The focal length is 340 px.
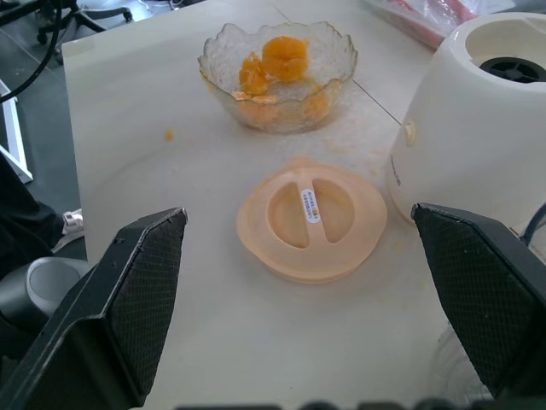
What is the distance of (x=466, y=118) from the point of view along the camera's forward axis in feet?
0.733

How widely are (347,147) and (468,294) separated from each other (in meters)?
0.323

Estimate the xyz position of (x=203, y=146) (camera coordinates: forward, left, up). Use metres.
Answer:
(0.405, 0.081, 0.072)

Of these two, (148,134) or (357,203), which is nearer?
(357,203)

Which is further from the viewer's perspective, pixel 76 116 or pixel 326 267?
pixel 76 116

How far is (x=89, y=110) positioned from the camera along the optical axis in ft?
1.564

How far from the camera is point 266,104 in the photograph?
0.351 metres

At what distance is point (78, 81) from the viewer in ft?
1.714

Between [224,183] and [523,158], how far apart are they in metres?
0.264

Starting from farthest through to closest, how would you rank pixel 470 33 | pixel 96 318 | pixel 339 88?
pixel 339 88 → pixel 470 33 → pixel 96 318

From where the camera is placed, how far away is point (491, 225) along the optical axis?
0.248 ft

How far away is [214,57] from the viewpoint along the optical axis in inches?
16.04

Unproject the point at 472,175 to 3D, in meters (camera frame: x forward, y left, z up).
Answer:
(0.241, -0.146, 0.022)

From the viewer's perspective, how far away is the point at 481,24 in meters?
0.236

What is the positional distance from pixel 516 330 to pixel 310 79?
16.56 inches

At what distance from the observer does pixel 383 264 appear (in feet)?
0.967

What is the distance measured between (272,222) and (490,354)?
0.246m

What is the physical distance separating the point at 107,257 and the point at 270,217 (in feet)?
0.798

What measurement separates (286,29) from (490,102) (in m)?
0.302

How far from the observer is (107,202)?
37.5 cm

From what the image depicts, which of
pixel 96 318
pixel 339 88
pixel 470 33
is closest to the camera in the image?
pixel 96 318

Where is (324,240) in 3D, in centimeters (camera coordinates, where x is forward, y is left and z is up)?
(28.7, -4.6, -2.9)

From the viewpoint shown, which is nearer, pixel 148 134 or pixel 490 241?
pixel 490 241
